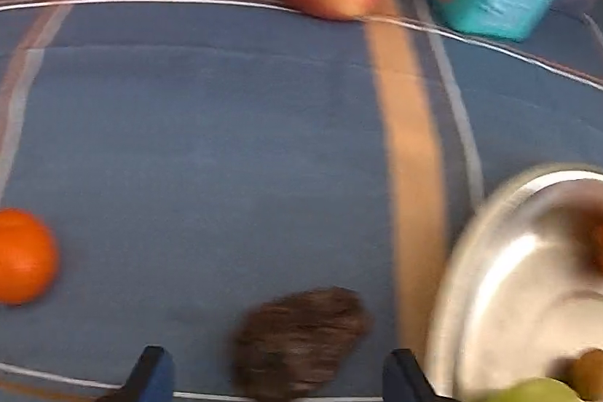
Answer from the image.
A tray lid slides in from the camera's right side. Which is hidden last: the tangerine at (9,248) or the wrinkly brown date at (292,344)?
the tangerine
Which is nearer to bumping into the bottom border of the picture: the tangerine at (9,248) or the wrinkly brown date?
the wrinkly brown date
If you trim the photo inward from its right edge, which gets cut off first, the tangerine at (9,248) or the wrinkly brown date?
the wrinkly brown date
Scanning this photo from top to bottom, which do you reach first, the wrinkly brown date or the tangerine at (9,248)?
the tangerine
